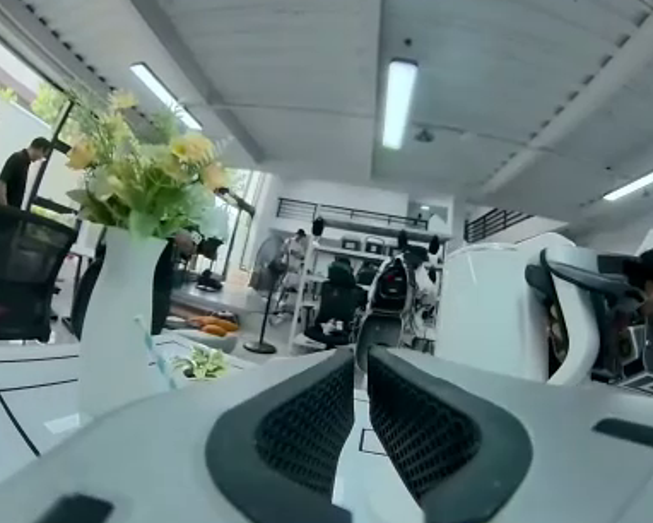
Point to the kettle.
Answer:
(498,303)

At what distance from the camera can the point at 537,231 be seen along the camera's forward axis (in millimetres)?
4334

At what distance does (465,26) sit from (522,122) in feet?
4.422

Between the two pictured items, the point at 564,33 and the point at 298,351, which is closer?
the point at 564,33

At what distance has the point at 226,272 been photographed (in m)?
6.271

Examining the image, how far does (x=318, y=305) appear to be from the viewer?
3065 millimetres

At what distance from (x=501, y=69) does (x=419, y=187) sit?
2.358 metres

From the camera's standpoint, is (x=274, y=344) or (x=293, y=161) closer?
(x=274, y=344)

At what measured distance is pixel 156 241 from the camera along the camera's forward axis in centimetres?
30.5

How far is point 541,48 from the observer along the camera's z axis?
114.7cm

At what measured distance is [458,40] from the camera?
1.362m

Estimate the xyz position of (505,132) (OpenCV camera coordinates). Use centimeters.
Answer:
(200.4, -140.7, 226.0)

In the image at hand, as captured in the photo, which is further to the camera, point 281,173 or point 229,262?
point 229,262

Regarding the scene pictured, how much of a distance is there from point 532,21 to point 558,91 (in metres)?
0.829

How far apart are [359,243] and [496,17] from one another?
113.48 inches

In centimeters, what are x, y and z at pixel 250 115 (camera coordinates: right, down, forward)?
(-104.4, -189.3, 301.8)

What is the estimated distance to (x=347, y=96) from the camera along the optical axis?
2.342 m

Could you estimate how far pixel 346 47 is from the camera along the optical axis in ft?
5.605
